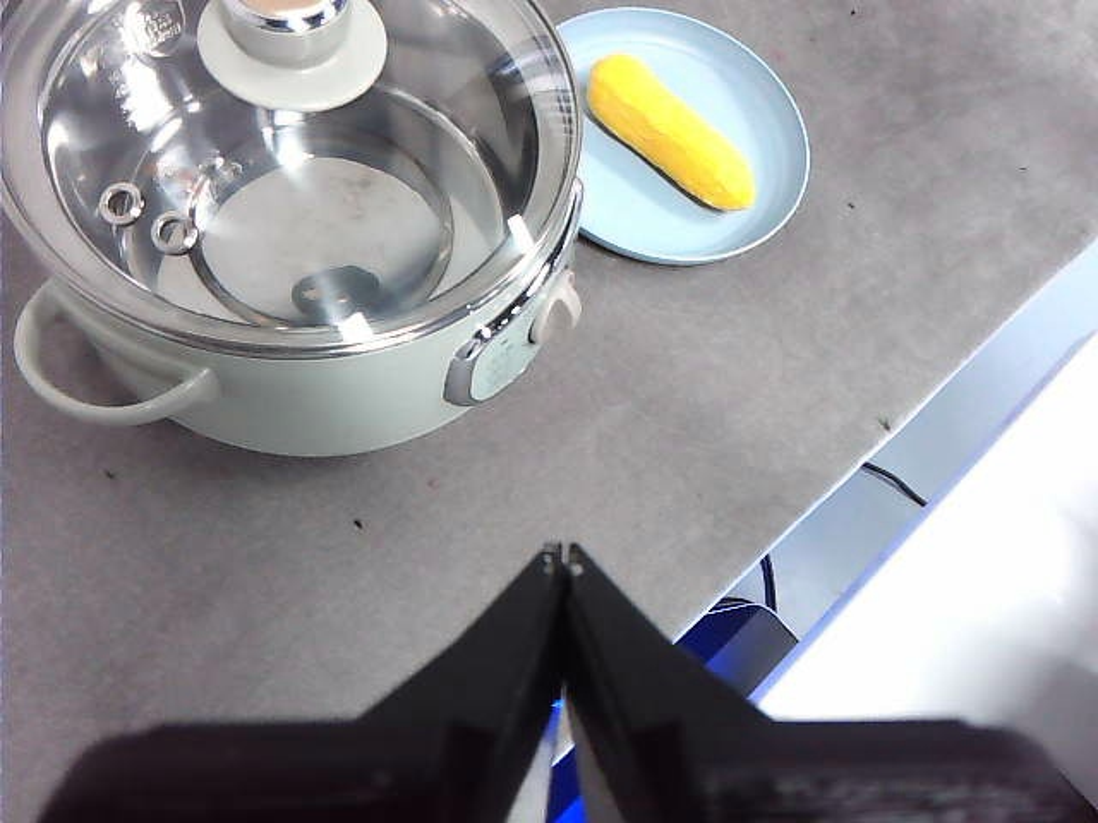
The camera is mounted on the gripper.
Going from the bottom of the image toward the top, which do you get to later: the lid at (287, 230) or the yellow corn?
The yellow corn
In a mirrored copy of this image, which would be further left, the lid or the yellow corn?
The yellow corn
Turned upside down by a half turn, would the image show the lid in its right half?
Yes
